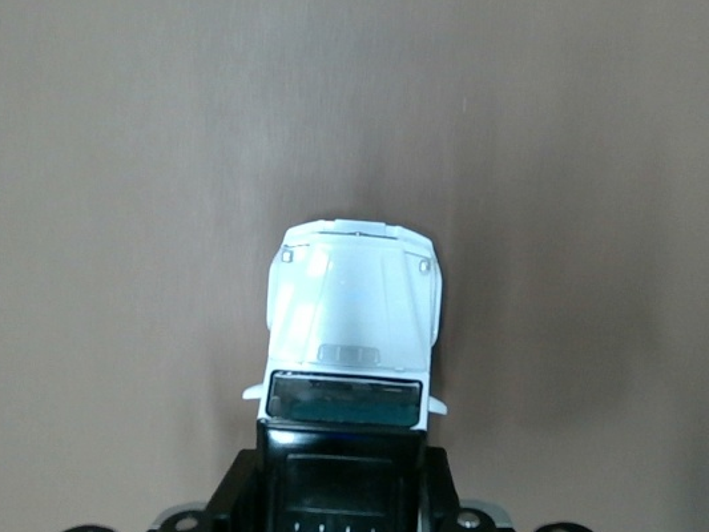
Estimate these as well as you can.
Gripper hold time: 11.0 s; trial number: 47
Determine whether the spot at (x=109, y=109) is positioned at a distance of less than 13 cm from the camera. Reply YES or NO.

NO.

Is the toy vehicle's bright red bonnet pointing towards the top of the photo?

The bonnet does point towards the top, but it is white, not red.

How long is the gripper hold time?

The gripper hold time is 11.0 s.

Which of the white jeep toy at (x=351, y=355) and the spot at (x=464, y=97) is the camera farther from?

The spot at (x=464, y=97).

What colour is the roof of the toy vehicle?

The roof of the toy vehicle is black.

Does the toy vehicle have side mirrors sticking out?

Yes, a small mirror sticks out on each side.

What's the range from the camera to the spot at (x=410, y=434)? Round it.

13 cm.

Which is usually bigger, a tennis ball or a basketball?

A basketball is bigger than a tennis ball.

